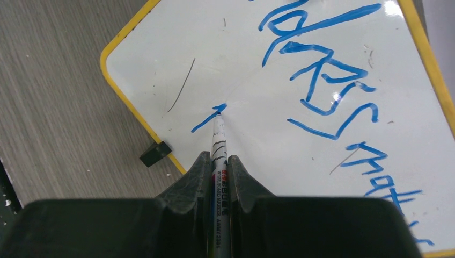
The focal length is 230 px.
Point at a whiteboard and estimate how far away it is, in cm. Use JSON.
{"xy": [308, 65], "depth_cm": 15.3}
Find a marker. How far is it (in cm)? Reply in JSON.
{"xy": [220, 231], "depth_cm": 9.4}
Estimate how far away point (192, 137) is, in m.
0.21
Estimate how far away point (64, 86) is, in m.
0.22
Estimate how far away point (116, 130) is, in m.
0.23
